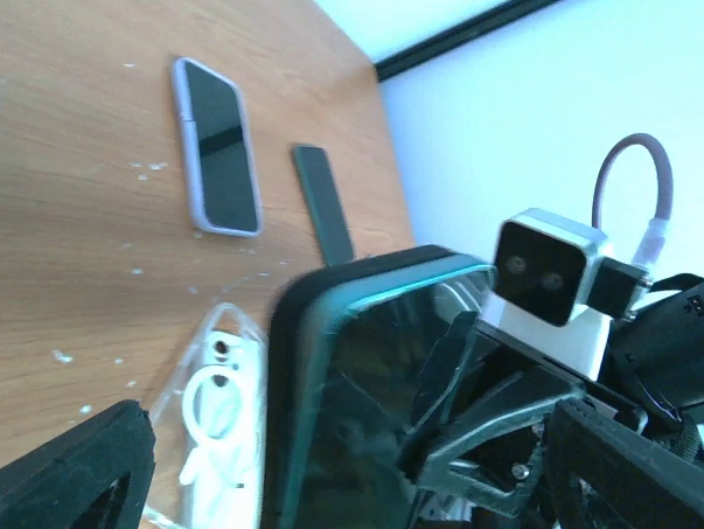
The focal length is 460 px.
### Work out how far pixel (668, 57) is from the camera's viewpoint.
0.712 metres

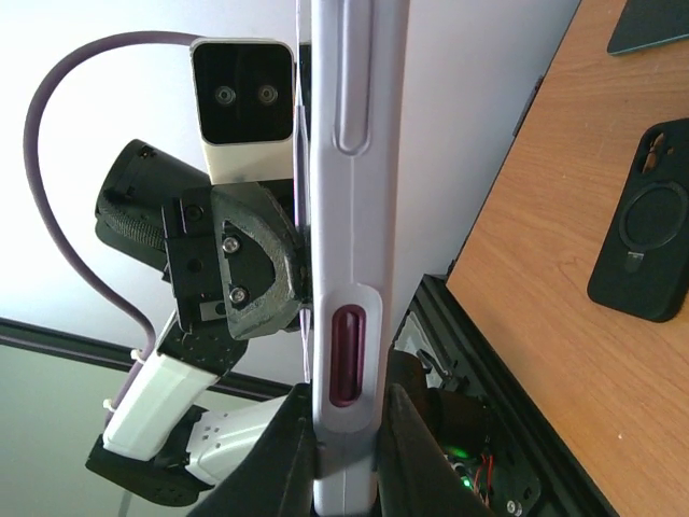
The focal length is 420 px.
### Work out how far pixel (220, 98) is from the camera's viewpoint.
0.176 metres

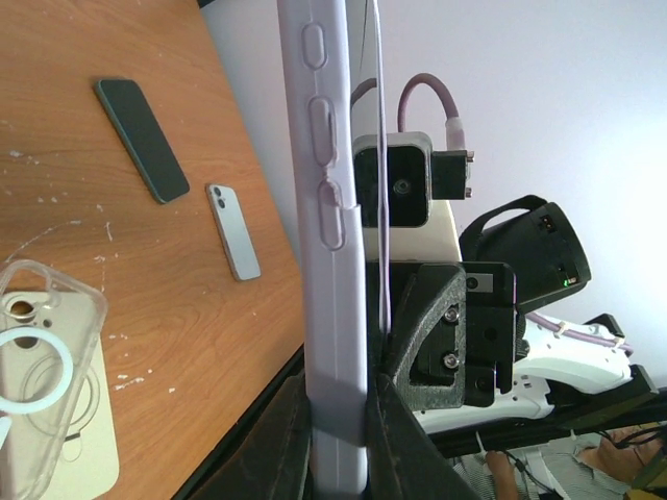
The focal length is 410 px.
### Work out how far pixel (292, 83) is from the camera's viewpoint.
0.069 metres

